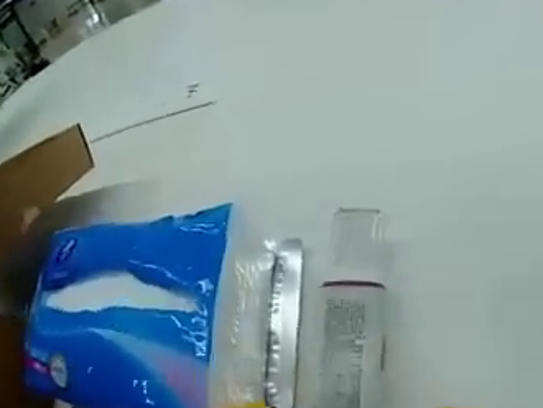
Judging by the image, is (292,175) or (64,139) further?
(64,139)

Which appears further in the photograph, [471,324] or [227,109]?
[227,109]

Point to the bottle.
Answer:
[343,364]

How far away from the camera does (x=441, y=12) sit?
1.069 ft

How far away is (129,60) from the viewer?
0.521 metres

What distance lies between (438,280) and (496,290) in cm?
3.0

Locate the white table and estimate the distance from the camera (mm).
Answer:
[499, 132], 196 mm

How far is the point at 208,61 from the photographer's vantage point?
1.266ft

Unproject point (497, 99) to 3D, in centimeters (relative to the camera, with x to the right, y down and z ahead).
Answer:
(16.5, -8.7, 21.5)

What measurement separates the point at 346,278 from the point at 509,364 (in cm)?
9.2

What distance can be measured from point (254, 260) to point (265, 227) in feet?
0.072

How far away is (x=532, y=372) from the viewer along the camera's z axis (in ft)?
0.358

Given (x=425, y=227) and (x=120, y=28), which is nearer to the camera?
(x=425, y=227)

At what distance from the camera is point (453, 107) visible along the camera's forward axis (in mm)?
222

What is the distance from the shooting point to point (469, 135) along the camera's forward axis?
20.1 centimetres

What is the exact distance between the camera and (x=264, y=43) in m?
0.370

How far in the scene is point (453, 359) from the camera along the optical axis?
128 millimetres

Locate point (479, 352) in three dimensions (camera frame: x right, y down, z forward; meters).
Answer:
(0.092, 0.066, 0.125)

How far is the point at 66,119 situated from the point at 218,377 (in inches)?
19.19
